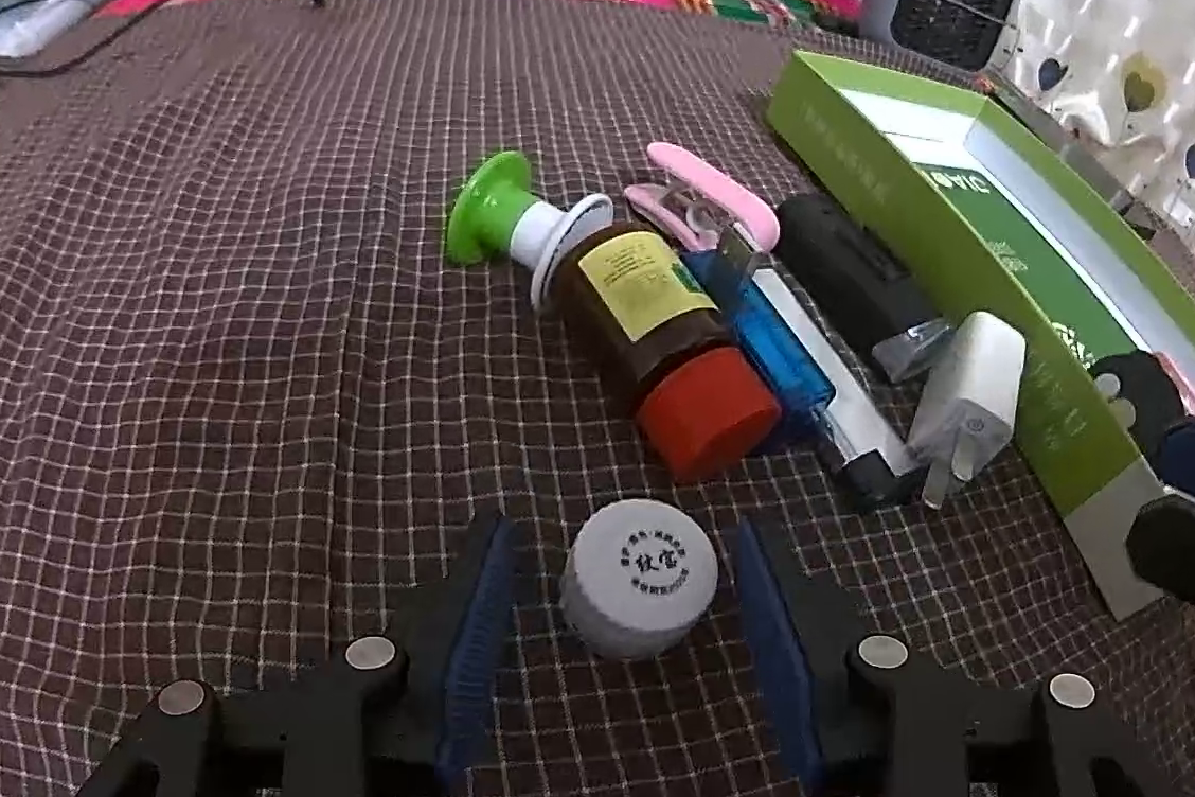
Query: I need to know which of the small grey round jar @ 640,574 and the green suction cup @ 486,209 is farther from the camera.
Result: the green suction cup
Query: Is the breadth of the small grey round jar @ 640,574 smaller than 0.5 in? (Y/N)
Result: N
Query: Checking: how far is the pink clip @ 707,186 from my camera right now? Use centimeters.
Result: 19 cm
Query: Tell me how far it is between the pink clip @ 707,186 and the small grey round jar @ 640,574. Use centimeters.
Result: 12 cm
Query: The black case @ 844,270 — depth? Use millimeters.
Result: 185 mm
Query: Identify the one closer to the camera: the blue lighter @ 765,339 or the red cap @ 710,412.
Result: the red cap
